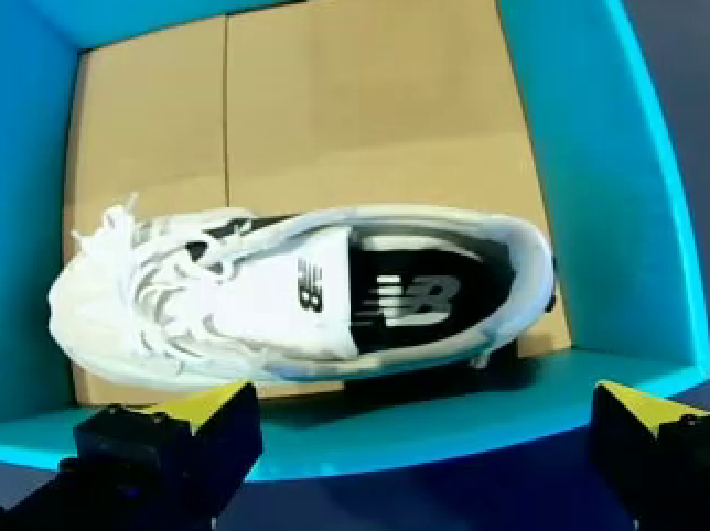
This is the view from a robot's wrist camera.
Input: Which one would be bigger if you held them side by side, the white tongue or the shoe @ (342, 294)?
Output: The shoe
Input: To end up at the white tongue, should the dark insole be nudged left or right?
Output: Left
